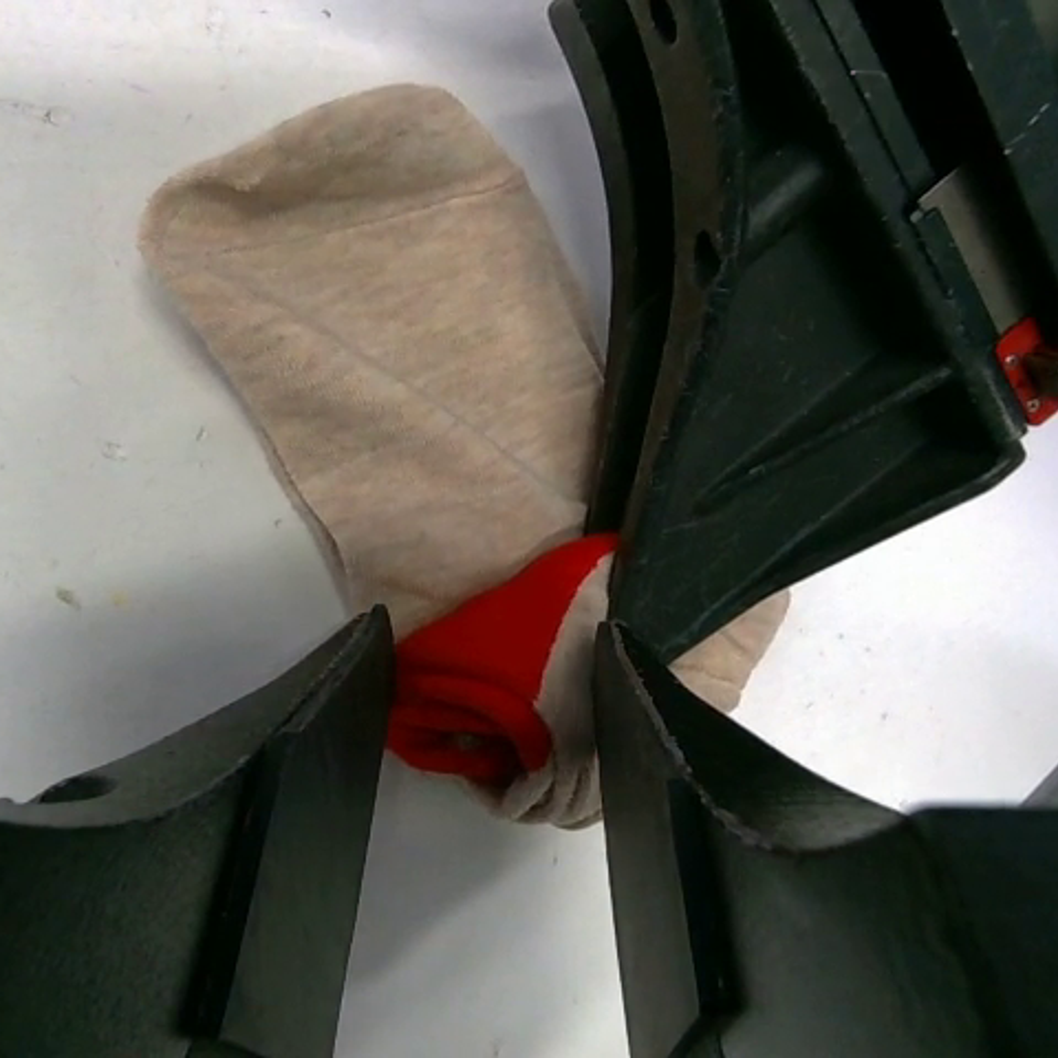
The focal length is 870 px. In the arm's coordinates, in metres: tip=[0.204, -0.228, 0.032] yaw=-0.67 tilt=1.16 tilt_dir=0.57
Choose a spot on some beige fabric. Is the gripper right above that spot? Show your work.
Beige fabric: pixel (364, 265)
Going straight down, the gripper lands at: (483, 637)
Error right in the picture ≈ -0.019 m
Error up in the picture ≈ 0.069 m
Picture right, in the arm's axes = (cos(yaw), sin(yaw)) = (cos(-0.67), sin(-0.67)) = (0.784, -0.621)
Picture up, in the arm's axes = (-sin(yaw), cos(yaw)) = (0.621, 0.784)
Move = error right × picture right + error up × picture up = -0.019 × (0.784, -0.621) + 0.069 × (0.621, 0.784) = (0.028, 0.066) m
Goal = tip + move = (0.204, -0.228) + (0.028, 0.066) = (0.232, -0.162) m
Length of the move = √(0.028² + 0.066²) = 0.072 m
Lined up (within 0.02 m)? 0.072 ≥ 0.02, so no
